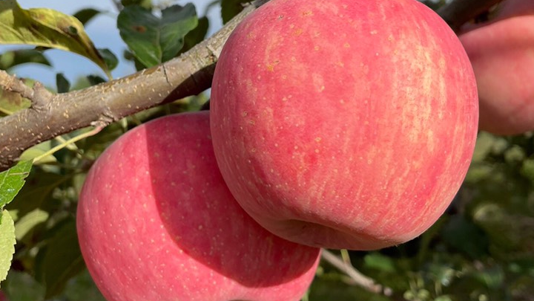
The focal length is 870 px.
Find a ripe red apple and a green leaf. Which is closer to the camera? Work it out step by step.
Ripe red apple: pixel (343, 114), depth ≈ 25.9 cm
Green leaf: pixel (39, 30), depth ≈ 34.9 cm
Depths: 25.9 < 34.9
Answer: ripe red apple
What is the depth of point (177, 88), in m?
0.308
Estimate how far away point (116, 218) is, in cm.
30.8
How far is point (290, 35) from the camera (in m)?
0.262
